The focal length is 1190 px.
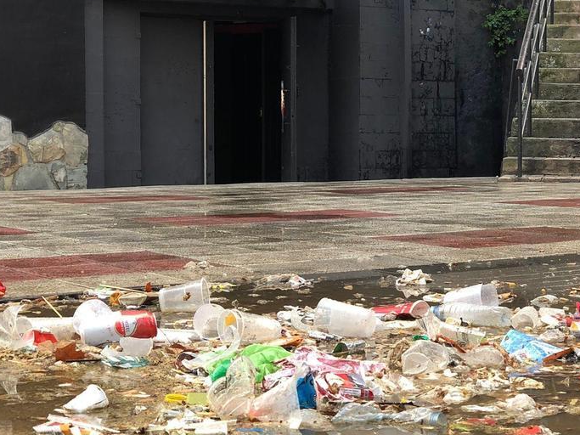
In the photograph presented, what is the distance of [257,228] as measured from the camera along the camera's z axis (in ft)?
27.0

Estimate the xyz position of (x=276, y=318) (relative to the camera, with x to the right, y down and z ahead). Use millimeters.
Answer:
(-51, 381, 4518)

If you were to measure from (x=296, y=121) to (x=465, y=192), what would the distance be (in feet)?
15.9

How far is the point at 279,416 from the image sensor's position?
290 centimetres

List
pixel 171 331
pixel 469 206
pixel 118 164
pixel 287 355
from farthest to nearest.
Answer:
pixel 118 164 > pixel 469 206 > pixel 171 331 > pixel 287 355

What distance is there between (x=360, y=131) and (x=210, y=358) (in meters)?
13.2

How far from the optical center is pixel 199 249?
688 cm

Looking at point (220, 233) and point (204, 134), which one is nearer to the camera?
point (220, 233)

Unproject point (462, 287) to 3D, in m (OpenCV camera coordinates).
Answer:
(0.77, 0.31, 5.31)

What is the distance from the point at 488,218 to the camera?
29.2 ft

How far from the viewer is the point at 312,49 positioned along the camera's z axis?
55.7ft

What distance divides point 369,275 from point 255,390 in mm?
2668

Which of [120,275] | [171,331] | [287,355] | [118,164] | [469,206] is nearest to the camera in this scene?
[287,355]

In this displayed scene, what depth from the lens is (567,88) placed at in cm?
1606

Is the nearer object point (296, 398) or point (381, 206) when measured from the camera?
point (296, 398)

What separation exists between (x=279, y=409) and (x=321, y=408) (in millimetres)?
167

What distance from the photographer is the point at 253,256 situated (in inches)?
255

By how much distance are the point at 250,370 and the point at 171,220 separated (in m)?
5.94

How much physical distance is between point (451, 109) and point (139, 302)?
12.8 meters

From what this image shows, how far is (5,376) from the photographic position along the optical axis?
3.49 m

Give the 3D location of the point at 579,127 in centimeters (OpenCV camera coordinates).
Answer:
(382, -118, 1554)

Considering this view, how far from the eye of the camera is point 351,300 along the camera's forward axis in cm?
495

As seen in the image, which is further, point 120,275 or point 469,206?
point 469,206
